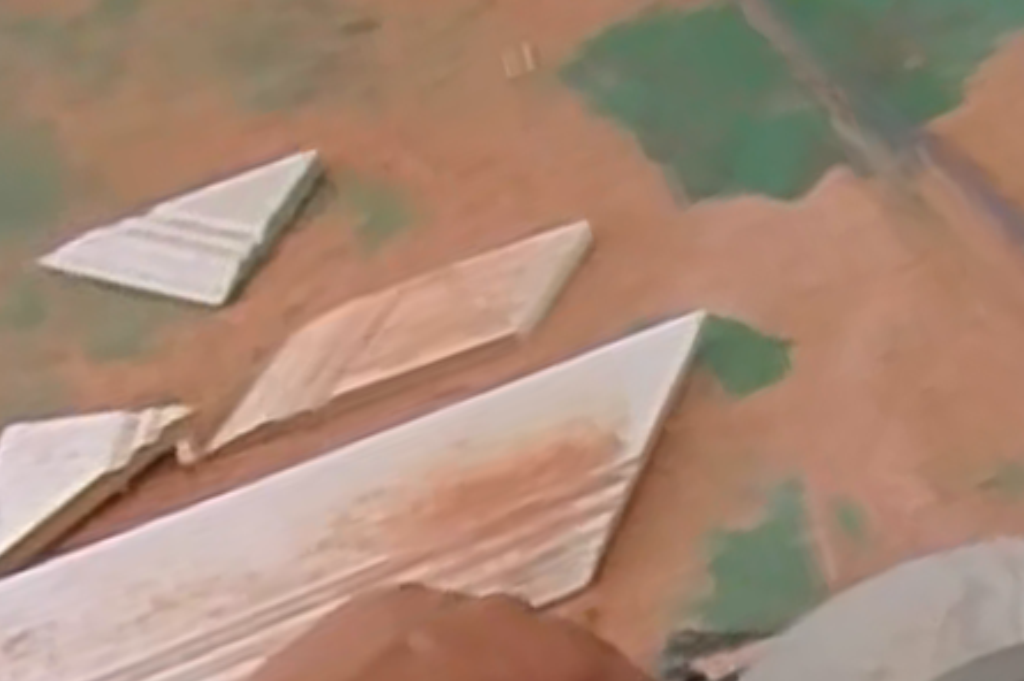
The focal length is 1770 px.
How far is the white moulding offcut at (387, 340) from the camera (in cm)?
78.4
